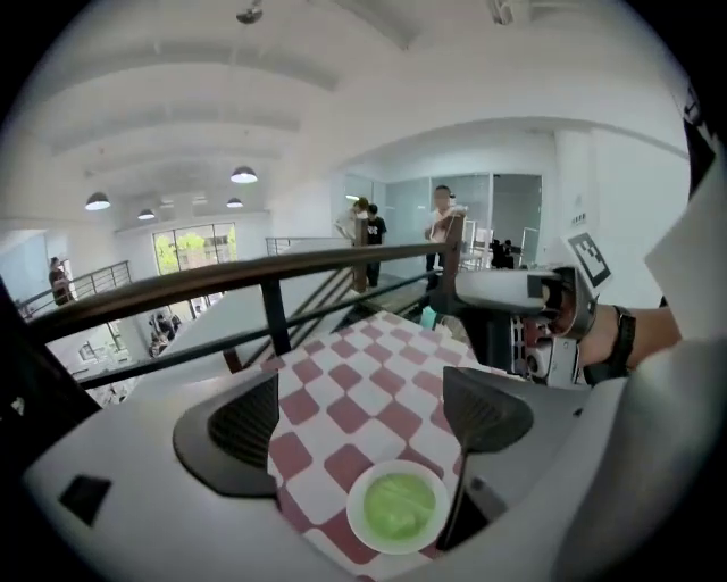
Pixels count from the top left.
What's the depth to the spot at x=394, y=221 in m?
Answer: 4.33 m.
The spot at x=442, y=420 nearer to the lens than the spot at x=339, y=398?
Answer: Yes.
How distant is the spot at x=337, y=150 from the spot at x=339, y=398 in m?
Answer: 3.28 m.
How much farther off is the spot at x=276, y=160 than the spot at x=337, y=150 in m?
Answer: 1.73 m.
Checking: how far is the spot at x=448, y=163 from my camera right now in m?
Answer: 2.66 m.
